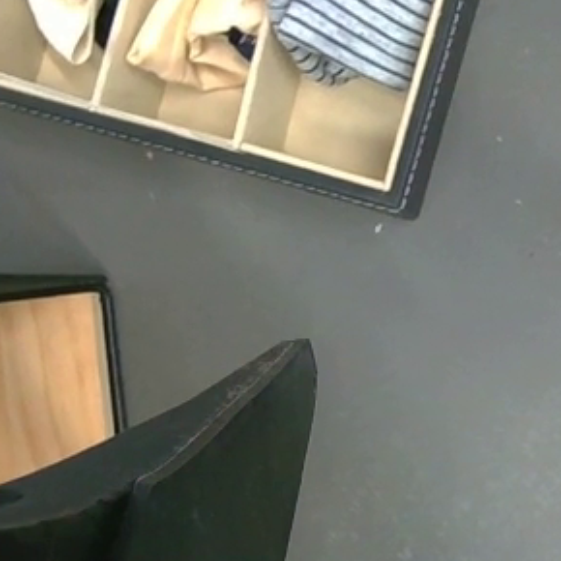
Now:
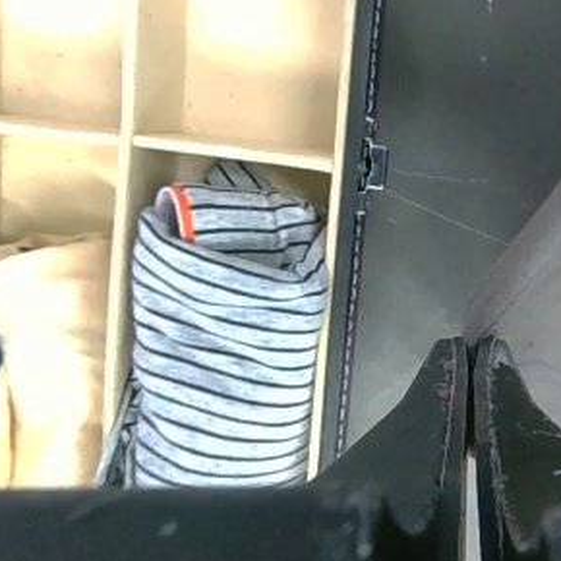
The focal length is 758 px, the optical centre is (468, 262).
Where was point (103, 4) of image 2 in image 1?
out of view
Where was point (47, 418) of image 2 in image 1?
out of view
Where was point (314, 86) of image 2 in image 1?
out of view
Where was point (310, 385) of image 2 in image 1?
out of view
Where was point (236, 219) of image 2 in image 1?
out of view
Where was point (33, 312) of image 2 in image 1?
out of view
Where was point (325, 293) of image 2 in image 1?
out of view
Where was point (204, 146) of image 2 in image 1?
out of view
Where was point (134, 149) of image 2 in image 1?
out of view
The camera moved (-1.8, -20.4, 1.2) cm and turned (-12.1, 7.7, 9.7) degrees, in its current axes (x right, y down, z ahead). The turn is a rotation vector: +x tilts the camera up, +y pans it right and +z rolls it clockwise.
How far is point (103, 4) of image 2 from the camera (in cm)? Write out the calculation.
Same point in image 1: out of view, so can't triangulate
Estimated depth ≈ 24.0 cm
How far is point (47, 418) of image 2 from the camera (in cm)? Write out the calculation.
Same point in image 1: out of view, so can't triangulate
Estimated depth ≈ 22.8 cm
